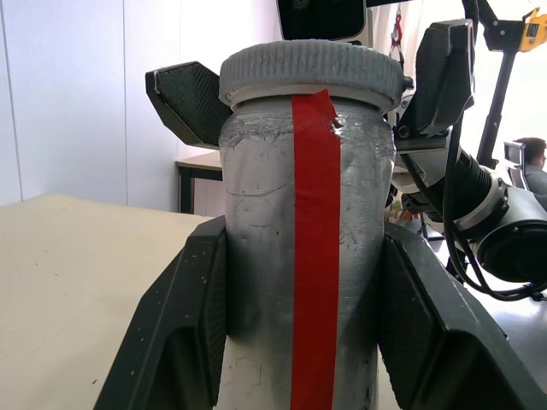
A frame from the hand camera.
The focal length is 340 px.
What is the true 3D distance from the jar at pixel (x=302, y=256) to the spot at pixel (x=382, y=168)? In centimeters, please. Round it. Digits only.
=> 3
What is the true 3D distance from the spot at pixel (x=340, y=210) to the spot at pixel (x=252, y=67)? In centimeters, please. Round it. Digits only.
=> 4
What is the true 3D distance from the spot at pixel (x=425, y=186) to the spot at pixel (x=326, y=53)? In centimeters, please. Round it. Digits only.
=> 22
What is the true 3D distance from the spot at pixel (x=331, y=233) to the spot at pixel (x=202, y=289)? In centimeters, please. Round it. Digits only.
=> 3
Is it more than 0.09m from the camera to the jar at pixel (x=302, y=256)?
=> No
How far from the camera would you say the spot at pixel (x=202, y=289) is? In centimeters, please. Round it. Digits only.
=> 6
